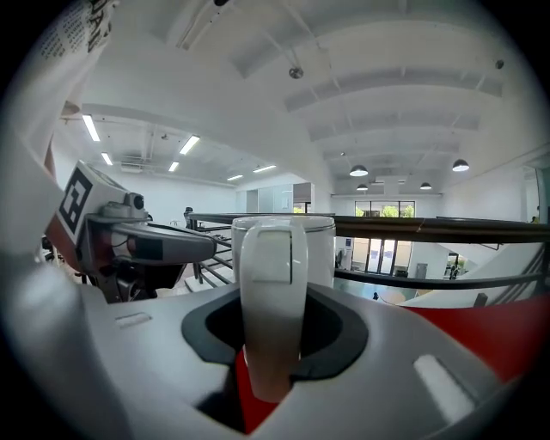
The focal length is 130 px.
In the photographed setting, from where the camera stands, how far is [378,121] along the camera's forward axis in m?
2.578

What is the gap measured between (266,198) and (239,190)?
2.231 meters

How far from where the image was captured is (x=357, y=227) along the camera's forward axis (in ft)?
1.347

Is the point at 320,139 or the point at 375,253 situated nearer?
the point at 320,139

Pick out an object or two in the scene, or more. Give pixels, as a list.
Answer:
- handle [273, 283]

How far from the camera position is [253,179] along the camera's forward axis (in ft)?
22.711

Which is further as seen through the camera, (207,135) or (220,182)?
(220,182)

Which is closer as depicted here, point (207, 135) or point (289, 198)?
point (207, 135)

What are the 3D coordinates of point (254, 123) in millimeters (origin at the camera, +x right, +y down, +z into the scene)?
(-450, -1826, 2172)

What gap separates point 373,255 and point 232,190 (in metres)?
8.985

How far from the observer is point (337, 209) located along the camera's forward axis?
6.568 meters

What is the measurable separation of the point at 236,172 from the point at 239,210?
2.283m

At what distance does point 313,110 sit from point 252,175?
4653 millimetres

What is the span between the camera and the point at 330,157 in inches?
185.87

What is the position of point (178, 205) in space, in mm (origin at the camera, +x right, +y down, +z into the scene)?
(-4943, -582, 5503)

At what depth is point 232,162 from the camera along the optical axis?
618.3 cm

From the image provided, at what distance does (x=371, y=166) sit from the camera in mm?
4886

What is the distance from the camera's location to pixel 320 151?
449.7cm
